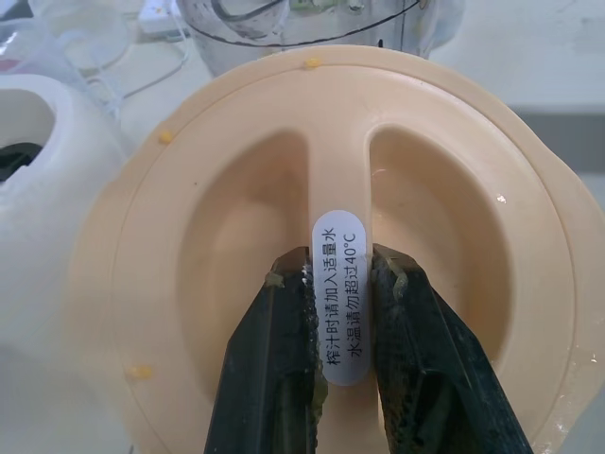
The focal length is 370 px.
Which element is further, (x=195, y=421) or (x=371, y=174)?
(x=371, y=174)

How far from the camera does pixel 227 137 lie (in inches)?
4.28

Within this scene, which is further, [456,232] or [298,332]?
[456,232]

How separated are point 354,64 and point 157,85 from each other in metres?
0.368

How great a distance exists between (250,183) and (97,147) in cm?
9.5

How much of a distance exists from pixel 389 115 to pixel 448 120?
0.71 inches

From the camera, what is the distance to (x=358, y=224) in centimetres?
9.2

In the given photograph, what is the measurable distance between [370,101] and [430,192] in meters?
0.034

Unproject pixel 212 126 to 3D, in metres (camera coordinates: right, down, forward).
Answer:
(-0.026, -0.030, 0.110)

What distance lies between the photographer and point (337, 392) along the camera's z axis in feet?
0.286

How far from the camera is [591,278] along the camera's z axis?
95 mm

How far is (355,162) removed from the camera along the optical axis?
0.099 m

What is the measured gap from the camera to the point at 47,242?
0.155 meters

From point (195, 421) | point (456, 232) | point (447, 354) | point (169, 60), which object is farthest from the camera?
point (169, 60)

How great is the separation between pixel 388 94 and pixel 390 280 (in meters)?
0.060

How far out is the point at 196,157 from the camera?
10.8cm

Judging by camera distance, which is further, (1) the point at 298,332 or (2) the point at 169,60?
(2) the point at 169,60

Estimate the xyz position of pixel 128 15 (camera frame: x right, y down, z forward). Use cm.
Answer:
(-23.8, -29.3, 50.5)

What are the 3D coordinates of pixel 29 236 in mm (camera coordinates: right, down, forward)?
(-110, 3, 149)

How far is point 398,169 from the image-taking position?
4.55 inches

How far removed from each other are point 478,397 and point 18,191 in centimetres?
16.7

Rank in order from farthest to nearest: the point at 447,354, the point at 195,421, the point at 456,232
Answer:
the point at 456,232
the point at 195,421
the point at 447,354

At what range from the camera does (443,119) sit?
109 millimetres
